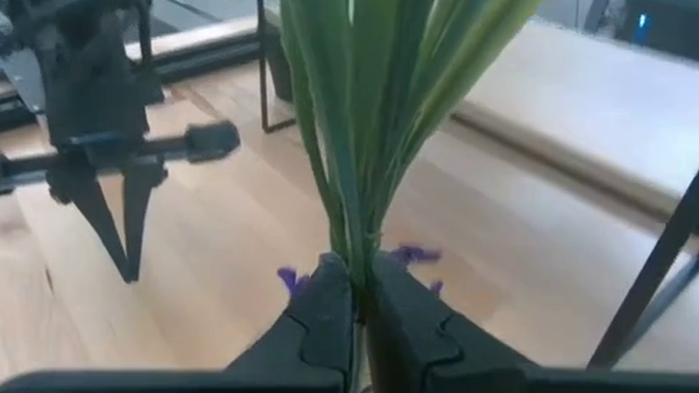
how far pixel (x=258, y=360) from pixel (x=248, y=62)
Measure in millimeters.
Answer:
roughly 731 millimetres
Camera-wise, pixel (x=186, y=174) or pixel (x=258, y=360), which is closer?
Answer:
pixel (x=258, y=360)
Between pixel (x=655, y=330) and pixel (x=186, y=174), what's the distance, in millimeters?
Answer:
roughly 441 millimetres
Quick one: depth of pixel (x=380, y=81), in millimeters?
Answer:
roughly 102 millimetres
